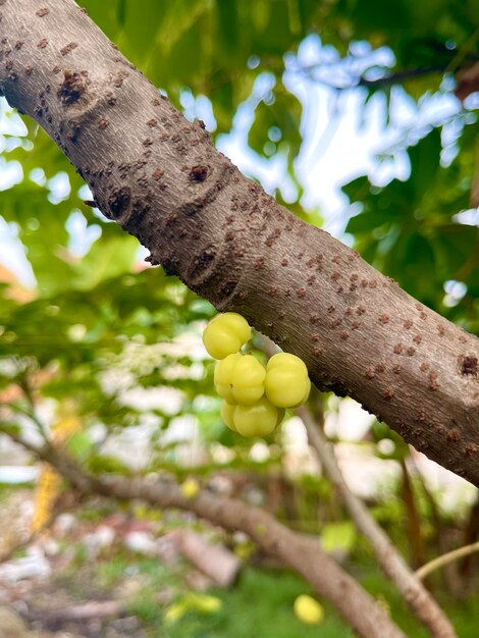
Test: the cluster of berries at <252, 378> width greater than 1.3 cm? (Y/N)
Y
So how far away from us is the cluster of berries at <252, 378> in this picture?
34.1 cm
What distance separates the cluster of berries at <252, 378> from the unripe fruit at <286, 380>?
1.7 cm
